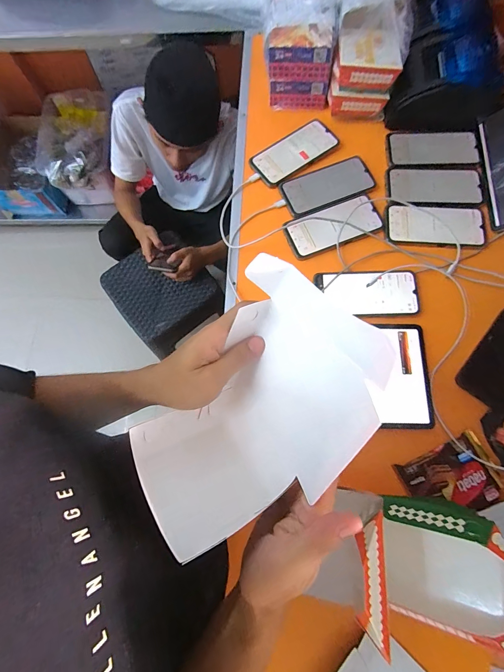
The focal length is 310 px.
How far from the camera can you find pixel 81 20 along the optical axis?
912 mm

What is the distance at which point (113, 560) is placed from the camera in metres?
0.205

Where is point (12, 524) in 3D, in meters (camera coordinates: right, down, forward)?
(-0.130, 0.103, 0.171)

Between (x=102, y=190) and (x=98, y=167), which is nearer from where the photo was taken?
(x=98, y=167)

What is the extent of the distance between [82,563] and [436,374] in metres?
0.494

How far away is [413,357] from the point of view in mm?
489

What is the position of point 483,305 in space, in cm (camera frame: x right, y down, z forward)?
(37.1, -4.9, 50.2)

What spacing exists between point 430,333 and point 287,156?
0.420 m

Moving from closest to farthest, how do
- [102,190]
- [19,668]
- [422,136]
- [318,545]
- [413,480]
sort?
[19,668]
[318,545]
[413,480]
[422,136]
[102,190]

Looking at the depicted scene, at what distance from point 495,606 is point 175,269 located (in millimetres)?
842

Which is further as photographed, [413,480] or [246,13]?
[246,13]

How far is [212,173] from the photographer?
1.015 m

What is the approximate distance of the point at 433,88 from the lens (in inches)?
21.18

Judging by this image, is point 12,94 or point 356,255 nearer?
point 356,255

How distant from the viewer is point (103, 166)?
4.071ft

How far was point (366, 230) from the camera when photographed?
0.555m

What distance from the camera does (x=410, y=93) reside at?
0.555m

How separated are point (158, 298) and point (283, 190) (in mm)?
521

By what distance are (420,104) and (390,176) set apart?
134mm

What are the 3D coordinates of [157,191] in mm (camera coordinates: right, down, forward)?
(-358, -551, 1194)

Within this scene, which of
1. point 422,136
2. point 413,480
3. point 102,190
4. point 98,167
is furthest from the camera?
point 102,190

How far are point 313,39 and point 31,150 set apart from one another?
1.408 meters

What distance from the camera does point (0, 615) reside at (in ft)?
0.465
